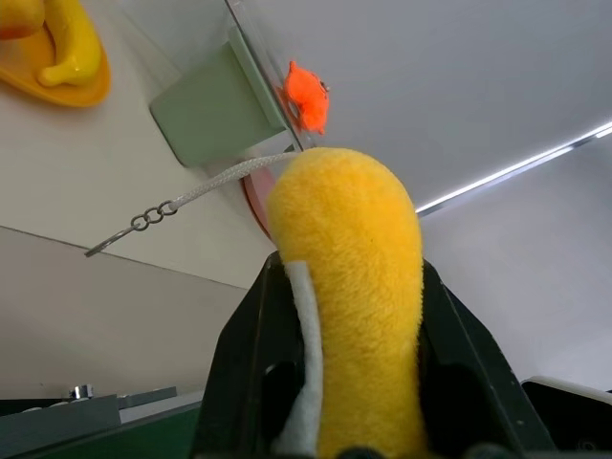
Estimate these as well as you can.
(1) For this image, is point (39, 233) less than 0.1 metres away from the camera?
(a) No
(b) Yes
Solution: a
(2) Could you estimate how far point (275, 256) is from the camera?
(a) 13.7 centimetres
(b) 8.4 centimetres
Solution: b
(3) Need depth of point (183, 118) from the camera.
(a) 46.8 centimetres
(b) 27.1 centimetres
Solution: a
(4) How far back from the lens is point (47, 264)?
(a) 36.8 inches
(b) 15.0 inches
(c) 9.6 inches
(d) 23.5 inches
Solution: c
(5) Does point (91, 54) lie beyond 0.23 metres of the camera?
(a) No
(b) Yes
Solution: b
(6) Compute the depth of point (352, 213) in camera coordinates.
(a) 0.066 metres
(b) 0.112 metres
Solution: a
